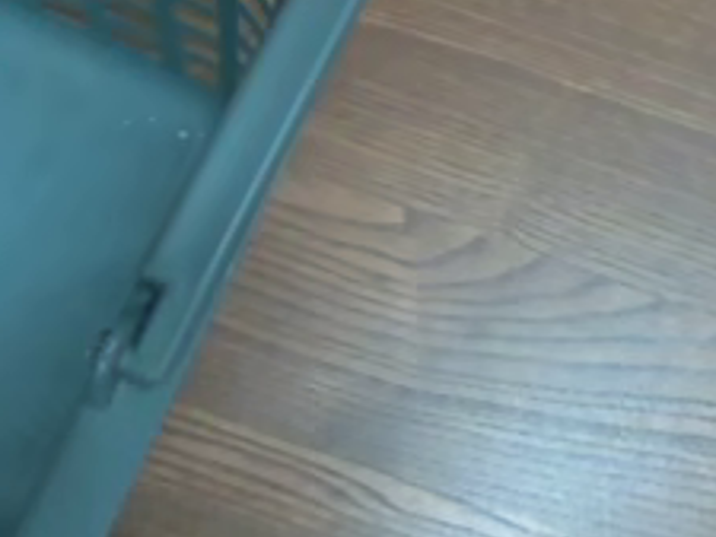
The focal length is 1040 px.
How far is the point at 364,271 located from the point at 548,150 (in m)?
0.111

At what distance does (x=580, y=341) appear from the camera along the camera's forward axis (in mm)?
491

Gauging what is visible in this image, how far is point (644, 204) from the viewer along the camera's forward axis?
1.657ft

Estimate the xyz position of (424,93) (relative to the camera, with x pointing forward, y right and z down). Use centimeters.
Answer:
(51.4, 3.4, -8.7)

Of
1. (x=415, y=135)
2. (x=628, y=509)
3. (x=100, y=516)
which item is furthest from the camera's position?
(x=415, y=135)

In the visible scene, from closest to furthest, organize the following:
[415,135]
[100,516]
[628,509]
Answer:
1. [100,516]
2. [628,509]
3. [415,135]

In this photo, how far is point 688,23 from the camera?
0.525 metres

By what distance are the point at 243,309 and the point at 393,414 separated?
0.280 ft

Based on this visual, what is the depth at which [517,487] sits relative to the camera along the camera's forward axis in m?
0.476

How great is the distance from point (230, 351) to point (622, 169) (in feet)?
0.691

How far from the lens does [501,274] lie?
1.629 feet

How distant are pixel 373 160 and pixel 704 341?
0.601 ft

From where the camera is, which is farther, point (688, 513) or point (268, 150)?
point (688, 513)

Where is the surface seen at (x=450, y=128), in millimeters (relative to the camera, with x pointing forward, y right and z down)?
(511, 46, -70)

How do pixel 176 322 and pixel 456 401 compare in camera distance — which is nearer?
pixel 176 322

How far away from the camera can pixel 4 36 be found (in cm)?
50.1

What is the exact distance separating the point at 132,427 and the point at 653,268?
34.7 centimetres

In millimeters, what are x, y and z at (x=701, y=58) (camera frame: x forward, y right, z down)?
(521, 178, -109)

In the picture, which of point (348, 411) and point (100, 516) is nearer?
point (100, 516)

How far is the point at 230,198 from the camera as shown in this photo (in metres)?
0.213

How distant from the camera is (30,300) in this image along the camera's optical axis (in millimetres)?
479

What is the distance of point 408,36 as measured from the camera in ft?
1.706

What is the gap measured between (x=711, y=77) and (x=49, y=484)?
420 mm
